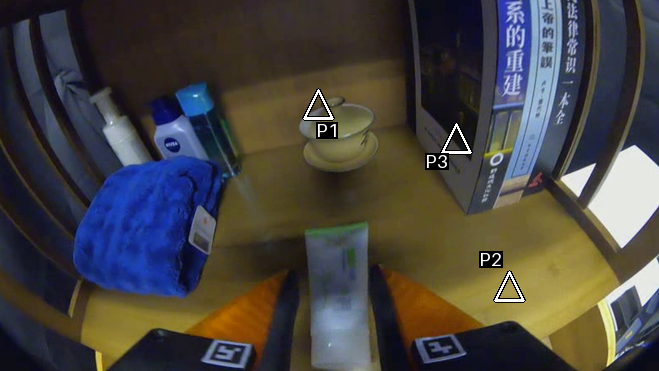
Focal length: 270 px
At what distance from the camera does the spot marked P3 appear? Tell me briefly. The spot marked P3 sits 23.3 centimeters from the camera.
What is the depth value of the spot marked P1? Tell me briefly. The spot marked P1 has a depth from the camera of 36.5 centimeters.
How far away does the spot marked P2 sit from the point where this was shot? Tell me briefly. The spot marked P2 appears at a camera distance of 17.5 centimeters.
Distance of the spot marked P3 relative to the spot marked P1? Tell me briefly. Between the spot marked P1 and the spot marked P3, the distance is 20.4 centimeters.
